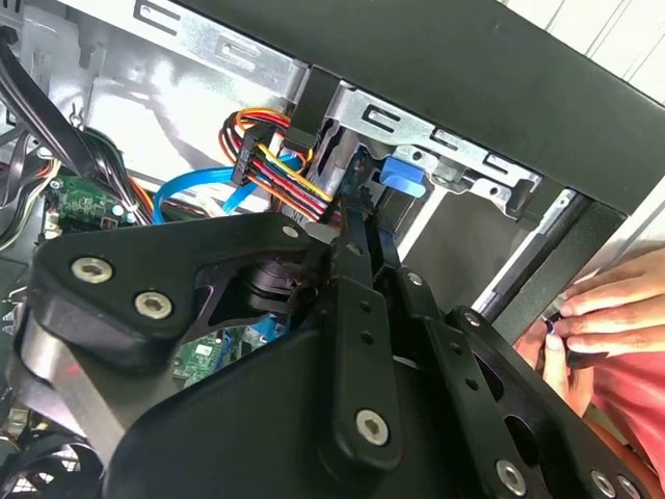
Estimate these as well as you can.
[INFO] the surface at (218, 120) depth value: 290 mm
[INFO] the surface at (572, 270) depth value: 166 mm
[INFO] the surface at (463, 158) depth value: 141 mm
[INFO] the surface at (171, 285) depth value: 75 mm
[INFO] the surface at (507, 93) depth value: 126 mm
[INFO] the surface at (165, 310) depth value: 69 mm
